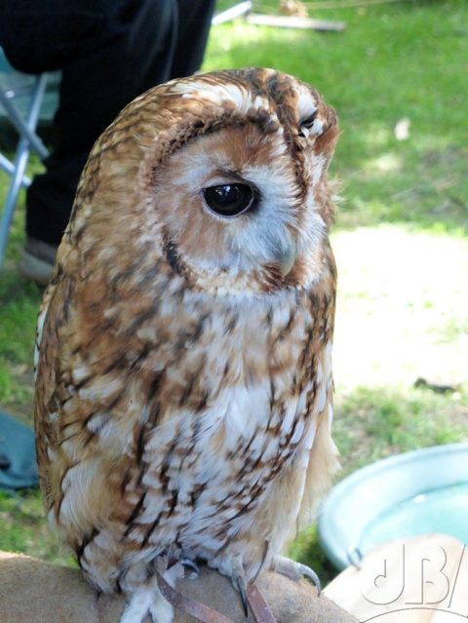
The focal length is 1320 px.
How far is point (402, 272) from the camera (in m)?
2.590
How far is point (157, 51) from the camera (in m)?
2.071
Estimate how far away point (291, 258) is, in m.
1.187
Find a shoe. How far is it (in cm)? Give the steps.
Position in the image: (37, 260)
Edges: (37, 240), (40, 285)
Span in pixels = √((40 − 37)² + (285 − 240)²) = 45 px
Actual span ≈ 8.0 cm
Distance from the camera = focal length × actual span ÷ span in pixels = 1320 × 8.0 ÷ 45 = 234.7 cm
